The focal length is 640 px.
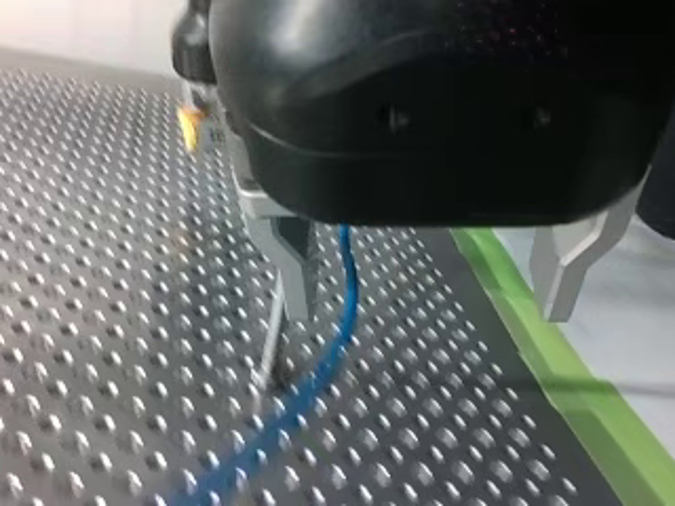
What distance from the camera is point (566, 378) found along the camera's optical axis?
0.362m

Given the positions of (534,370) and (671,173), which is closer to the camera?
(534,370)

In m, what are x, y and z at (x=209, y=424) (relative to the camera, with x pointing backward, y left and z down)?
(-0.280, 0.055, 0.075)

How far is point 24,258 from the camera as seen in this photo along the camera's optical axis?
1.160 ft

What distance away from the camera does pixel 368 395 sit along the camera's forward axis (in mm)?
319

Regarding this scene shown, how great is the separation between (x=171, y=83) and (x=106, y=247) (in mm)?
331

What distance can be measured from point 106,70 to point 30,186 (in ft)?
0.882

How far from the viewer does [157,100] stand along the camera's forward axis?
0.611 metres

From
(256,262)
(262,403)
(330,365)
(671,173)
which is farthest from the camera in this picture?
(671,173)

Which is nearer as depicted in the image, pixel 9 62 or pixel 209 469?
pixel 209 469

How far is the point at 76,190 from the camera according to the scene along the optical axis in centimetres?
42.9

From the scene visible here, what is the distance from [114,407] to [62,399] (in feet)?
0.070

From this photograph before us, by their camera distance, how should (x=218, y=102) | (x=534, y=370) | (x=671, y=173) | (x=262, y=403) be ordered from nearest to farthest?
1. (x=262, y=403)
2. (x=534, y=370)
3. (x=218, y=102)
4. (x=671, y=173)

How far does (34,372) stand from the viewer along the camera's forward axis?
0.284 metres

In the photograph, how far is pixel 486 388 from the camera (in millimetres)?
338

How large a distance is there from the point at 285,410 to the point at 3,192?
23.9 centimetres

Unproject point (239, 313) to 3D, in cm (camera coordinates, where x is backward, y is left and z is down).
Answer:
(-35.4, 5.3, 3.3)

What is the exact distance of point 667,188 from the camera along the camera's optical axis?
2.299 ft

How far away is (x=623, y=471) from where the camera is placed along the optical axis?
0.999 feet

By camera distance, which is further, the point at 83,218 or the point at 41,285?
the point at 83,218

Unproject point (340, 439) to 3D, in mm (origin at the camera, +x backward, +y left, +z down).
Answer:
(-284, -1, 83)

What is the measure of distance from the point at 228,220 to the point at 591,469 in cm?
27.2

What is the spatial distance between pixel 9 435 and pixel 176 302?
113mm
